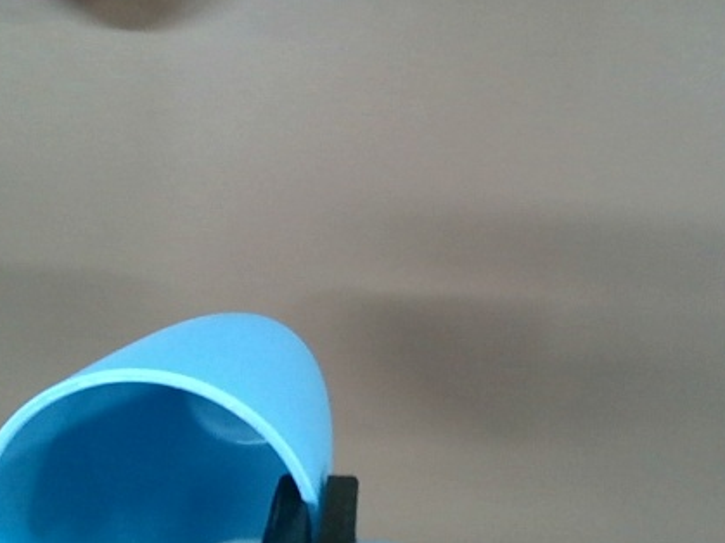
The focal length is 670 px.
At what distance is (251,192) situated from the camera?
367 mm

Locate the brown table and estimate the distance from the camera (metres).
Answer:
(639, 168), 0.358 metres

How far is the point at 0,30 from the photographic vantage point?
13.72 inches

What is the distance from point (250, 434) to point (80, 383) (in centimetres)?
12.0

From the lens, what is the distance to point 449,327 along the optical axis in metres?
0.383

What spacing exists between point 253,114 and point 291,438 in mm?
241

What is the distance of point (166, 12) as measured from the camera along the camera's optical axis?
34.5 cm

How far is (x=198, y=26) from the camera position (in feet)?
1.135

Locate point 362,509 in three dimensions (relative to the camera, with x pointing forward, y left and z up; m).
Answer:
(0.414, 0.000, -0.147)

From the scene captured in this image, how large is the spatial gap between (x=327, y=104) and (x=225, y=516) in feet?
0.709

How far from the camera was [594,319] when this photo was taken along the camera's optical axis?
1.246 ft

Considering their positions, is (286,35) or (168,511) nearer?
(168,511)

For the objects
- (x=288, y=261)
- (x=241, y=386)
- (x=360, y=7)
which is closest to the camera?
(x=241, y=386)

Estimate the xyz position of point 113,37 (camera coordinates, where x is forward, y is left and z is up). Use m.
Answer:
(0.348, 0.130, 0.122)

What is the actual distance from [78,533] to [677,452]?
1.138 feet

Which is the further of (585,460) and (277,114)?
(585,460)

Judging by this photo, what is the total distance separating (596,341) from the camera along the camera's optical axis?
1.256 ft

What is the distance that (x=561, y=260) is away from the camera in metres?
0.372

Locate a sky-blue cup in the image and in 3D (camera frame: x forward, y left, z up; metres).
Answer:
(163, 453), at (0.230, 0.068, -0.063)
